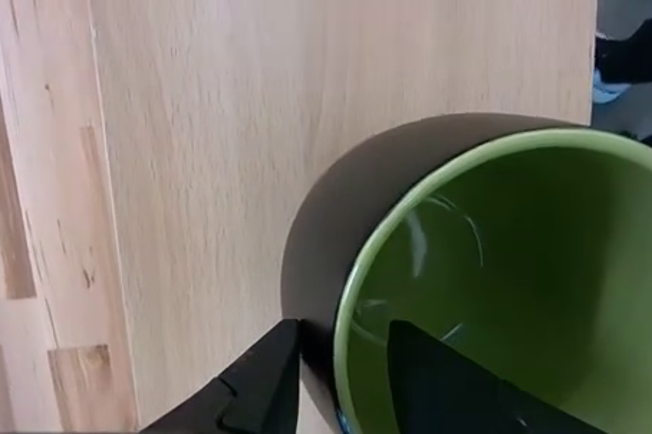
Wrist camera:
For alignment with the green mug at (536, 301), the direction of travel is right.
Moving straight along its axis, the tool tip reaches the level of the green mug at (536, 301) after 1.3 inches.
